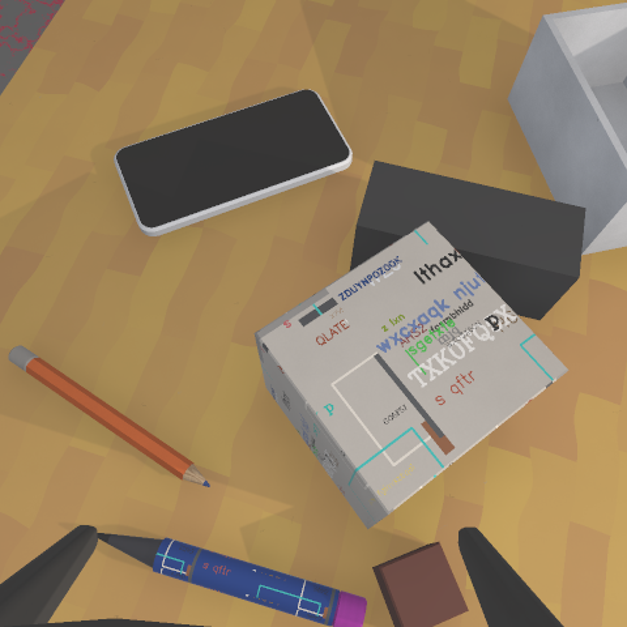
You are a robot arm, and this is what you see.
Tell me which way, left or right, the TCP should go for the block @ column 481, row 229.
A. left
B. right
B
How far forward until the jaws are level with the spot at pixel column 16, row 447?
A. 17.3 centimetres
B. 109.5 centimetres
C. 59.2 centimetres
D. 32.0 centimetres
A
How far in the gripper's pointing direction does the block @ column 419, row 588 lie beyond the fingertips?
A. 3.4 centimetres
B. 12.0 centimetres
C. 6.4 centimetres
B
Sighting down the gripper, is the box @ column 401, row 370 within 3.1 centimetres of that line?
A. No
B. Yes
A
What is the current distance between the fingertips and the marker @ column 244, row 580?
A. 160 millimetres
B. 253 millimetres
A
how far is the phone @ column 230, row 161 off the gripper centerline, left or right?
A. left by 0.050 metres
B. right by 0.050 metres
A
